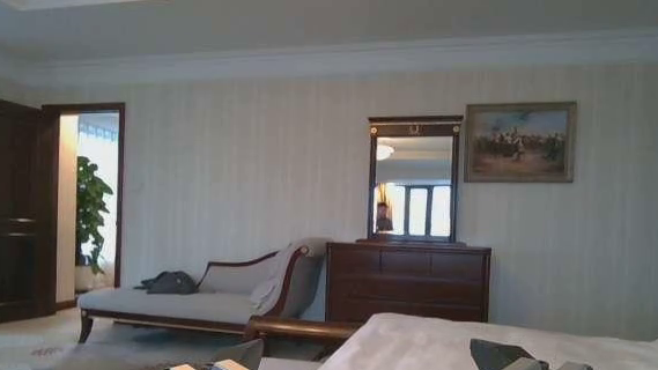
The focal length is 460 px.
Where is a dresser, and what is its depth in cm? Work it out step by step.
Pixel: (422, 279)
Edge pixels: (327, 281), (488, 281)
Size in the image = 488 - 327 = 161 px
True size: about 109.7 cm
Depth = focal length * true size / size in the image = 460 * 109.7 / 161 = 313.4 cm
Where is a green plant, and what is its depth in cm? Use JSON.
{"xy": [93, 189], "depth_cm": 493.9}
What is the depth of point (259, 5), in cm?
298.2
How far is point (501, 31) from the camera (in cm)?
326.6
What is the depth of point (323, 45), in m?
3.610
